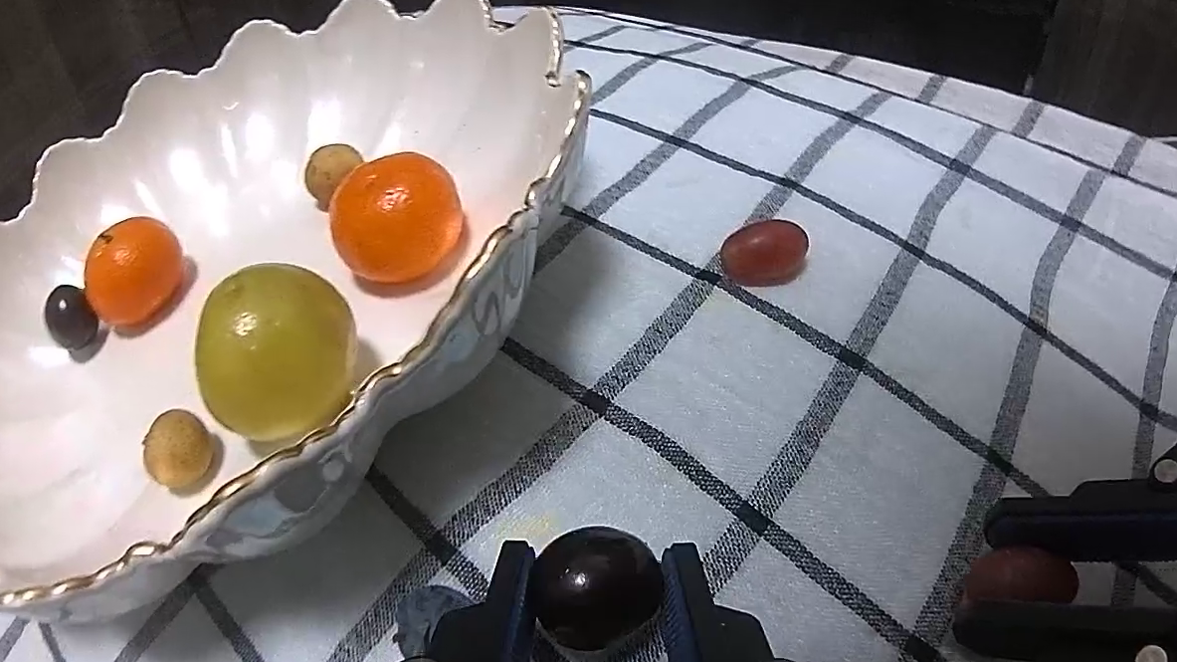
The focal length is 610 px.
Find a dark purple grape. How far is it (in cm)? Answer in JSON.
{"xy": [598, 588], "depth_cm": 11.1}
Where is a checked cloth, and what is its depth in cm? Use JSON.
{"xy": [904, 347], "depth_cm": 17.2}
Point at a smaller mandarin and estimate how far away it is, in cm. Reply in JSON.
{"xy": [133, 270], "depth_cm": 18.1}
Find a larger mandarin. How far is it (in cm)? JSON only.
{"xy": [397, 215], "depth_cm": 17.4}
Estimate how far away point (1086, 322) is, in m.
0.170
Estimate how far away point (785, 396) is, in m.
0.167
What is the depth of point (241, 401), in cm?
13.4
